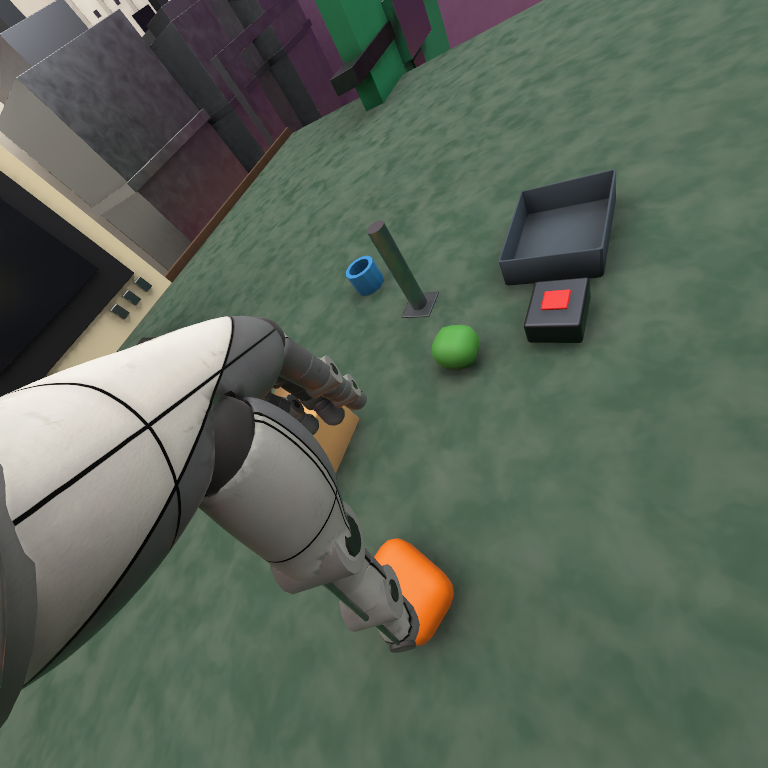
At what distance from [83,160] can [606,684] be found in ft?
8.358

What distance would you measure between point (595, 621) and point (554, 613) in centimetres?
2.9

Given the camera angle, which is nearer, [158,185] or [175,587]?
[175,587]

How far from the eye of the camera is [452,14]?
2849mm

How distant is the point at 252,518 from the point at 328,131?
1.680 m

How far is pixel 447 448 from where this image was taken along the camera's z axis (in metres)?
0.404

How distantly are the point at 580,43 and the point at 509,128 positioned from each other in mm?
290

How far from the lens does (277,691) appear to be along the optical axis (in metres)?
0.352

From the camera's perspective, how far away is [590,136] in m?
0.583

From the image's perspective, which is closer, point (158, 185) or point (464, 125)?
point (464, 125)

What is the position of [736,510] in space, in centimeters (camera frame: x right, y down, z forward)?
(26.7, 9.6, 26.3)

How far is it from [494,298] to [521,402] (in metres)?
0.175

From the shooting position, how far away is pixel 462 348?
0.419 meters

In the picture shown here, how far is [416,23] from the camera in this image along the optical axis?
4.238 feet

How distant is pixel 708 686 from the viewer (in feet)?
0.741

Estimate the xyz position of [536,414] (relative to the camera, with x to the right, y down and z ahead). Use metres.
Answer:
(0.165, 0.033, 0.376)

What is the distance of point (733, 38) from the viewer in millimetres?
543

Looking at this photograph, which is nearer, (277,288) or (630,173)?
(630,173)

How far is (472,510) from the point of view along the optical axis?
0.354 metres

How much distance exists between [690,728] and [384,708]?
220mm

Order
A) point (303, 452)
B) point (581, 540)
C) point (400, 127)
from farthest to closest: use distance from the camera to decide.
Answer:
point (400, 127) → point (581, 540) → point (303, 452)

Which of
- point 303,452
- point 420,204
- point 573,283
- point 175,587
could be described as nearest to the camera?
point 303,452

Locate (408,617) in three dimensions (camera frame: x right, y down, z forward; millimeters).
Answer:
(10, 92, 137)
